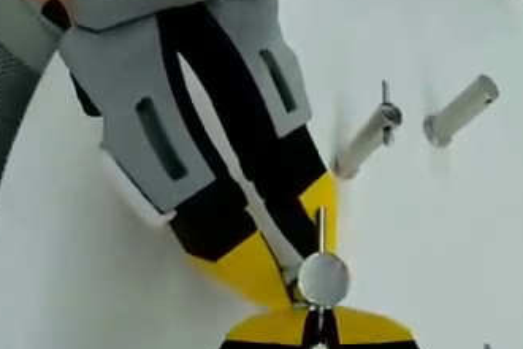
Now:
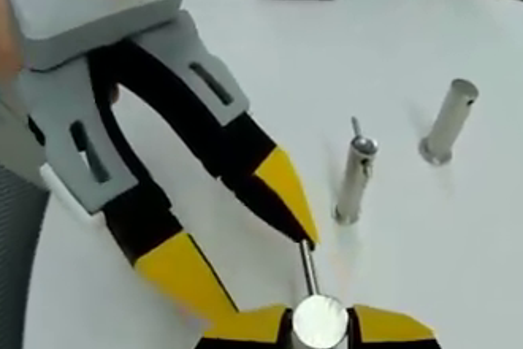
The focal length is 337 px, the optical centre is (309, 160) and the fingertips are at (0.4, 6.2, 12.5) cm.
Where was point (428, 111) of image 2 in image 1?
[441, 91]
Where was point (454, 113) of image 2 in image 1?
[470, 104]
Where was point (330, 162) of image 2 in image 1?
[339, 107]
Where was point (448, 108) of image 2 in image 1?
[466, 98]
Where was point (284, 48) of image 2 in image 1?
out of view
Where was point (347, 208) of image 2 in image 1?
[348, 163]
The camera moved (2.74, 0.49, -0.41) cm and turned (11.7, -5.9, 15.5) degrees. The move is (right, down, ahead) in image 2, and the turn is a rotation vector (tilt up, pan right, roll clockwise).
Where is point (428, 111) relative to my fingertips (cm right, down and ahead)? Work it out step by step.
In image 1: (441, 91)
Lens distortion: large, but it has little effect on this depth
Corrected for the turn = (441, 91) rotated by (-11.7, 5.9, -15.5) degrees = (463, 121)
Disparity in x = 463 − 428 = 35 px
Pixels from centre = 463 − 309 = 154 px
Depth = (focal length × move right − pixels from centre × move ahead) / disparity = (337 × 2.74 − 154 × (-0.41)) / 35 = (923.38 − (-63.14)) / 35 = 986.52 / 35 = 28.2 cm
Right of the camera ≈ 10.5 cm
Down from the camera ≈ -4.3 cm
Offset = (right, down, depth) − fingertips = (10.5, -4.3, 28.2) − (0.4, 6.2, 12.5) = (10.1, -10.5, 15.7) cm
Between the fingers? no
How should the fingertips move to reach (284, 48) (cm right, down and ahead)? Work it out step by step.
In image 1: out of view, so can't triangulate
Depth by eye ≈ 32.4 cm
Right of the camera ≈ -2.5 cm
Down from the camera ≈ -11.3 cm
Offset = (right, down, depth) − fingertips = (-2.5, -11.3, 32.4) − (0.4, 6.2, 12.5) = (-2.9, -17.5, 19.9) cm
Between the fingers? no
